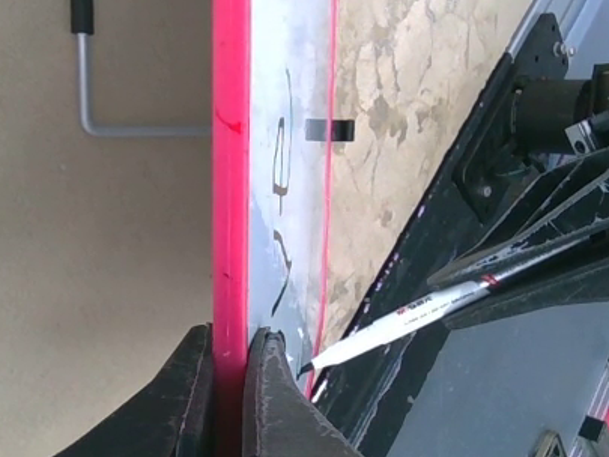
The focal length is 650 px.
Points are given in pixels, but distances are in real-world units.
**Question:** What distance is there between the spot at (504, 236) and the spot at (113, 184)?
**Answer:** Roughly 18.0 cm.

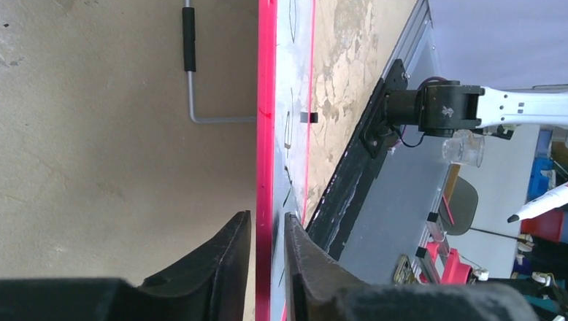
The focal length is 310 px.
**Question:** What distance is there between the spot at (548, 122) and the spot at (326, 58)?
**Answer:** Roughly 35.9 cm.

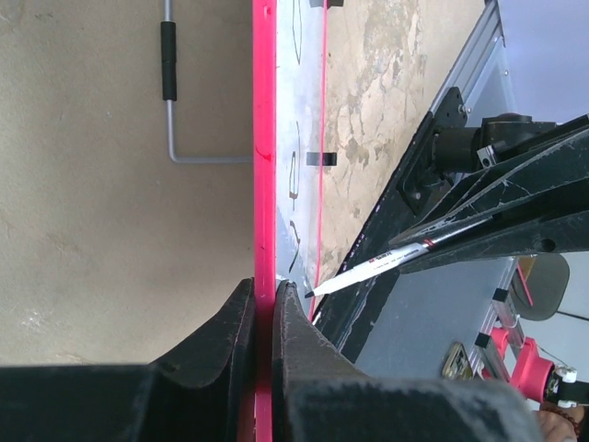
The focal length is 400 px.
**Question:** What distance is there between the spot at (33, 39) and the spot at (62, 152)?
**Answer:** Roughly 6.5 cm.

